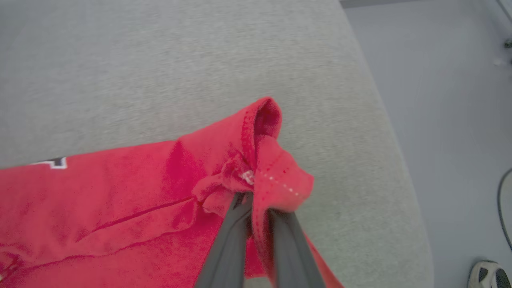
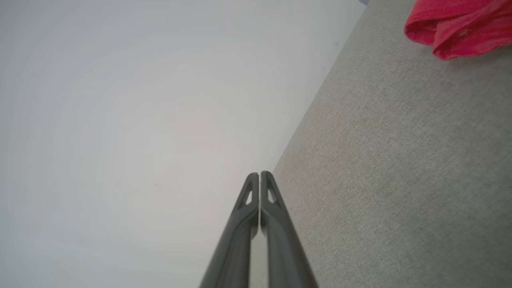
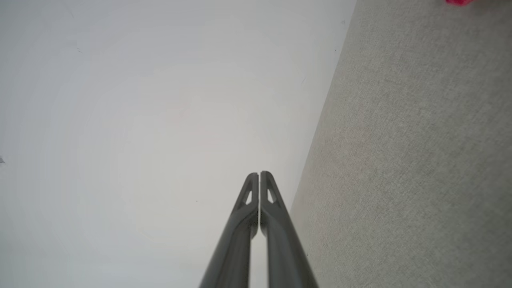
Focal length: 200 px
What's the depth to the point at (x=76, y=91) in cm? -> 49.5 centimetres
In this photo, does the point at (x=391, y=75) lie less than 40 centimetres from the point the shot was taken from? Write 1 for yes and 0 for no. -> 1
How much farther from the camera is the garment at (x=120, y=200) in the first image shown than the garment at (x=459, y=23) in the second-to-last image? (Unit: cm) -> 4.4 centimetres
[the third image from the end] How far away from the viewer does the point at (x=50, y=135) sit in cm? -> 19.1 centimetres
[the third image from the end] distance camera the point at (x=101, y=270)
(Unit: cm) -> 16.3 centimetres
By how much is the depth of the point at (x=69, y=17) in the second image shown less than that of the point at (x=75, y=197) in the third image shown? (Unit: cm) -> 22.3 centimetres
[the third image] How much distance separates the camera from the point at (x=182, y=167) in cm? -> 61.7 centimetres
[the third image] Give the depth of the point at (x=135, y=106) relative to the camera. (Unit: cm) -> 52.6 centimetres
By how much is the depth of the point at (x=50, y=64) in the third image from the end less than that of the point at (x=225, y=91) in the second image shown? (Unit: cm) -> 31.6 centimetres
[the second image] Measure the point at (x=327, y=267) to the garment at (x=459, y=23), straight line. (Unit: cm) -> 24.0 centimetres
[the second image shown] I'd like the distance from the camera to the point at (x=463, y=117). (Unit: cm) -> 13.7 centimetres
